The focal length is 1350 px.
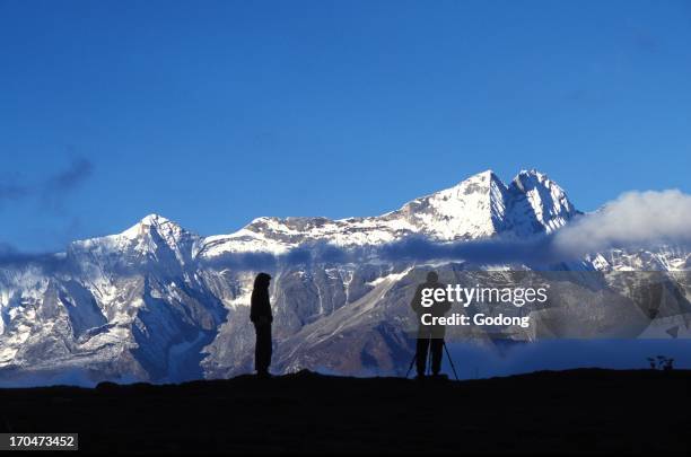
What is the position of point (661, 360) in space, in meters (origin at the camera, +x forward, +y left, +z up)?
(44.22, -10.30, -4.31)

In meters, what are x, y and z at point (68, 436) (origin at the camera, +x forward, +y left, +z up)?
(27.14, 5.55, -4.16)

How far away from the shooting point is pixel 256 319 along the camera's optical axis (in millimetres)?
40094

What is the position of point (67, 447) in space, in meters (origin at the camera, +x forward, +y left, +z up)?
(25.97, 5.34, -4.20)

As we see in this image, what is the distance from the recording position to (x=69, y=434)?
27375 mm

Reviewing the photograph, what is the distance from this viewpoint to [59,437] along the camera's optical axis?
27.0 meters

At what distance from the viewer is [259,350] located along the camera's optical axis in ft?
133

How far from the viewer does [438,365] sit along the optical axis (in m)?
40.5

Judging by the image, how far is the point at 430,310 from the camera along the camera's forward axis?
40656mm

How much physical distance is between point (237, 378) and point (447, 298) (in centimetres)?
705

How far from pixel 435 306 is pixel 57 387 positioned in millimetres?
11894

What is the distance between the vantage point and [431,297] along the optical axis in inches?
1609

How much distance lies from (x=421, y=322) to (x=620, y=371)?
6055 millimetres

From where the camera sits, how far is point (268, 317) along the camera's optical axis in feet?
133

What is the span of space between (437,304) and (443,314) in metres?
0.54

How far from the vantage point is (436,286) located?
4100 centimetres
